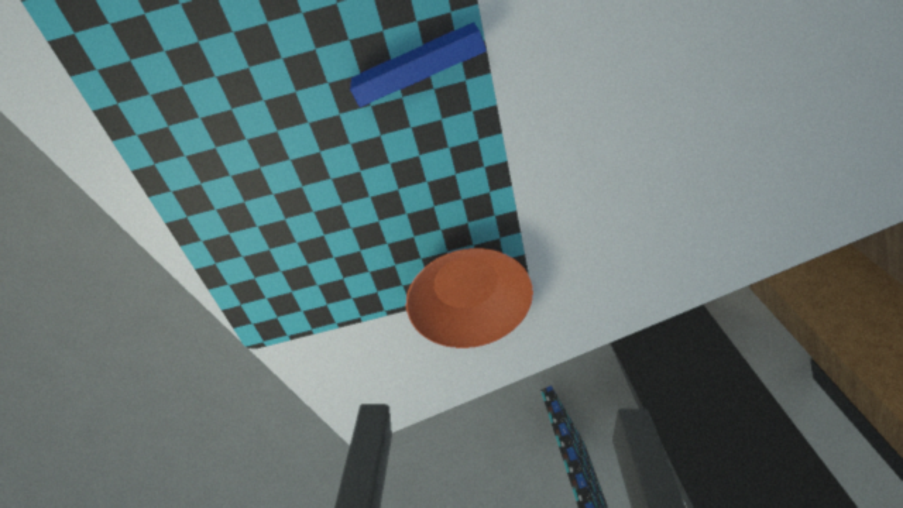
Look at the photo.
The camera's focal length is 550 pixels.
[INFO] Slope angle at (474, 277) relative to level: 0 deg
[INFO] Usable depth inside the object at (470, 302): 3 centimetres
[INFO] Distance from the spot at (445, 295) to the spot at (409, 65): 26 centimetres
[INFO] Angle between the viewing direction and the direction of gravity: 35 deg
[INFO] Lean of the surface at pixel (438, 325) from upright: 44 deg
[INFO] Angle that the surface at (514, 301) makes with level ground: 46 deg
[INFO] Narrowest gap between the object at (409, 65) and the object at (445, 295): 16 centimetres
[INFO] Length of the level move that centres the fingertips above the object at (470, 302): 24 centimetres
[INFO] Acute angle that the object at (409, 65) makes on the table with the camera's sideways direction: 22 deg
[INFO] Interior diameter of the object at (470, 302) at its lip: 13 centimetres
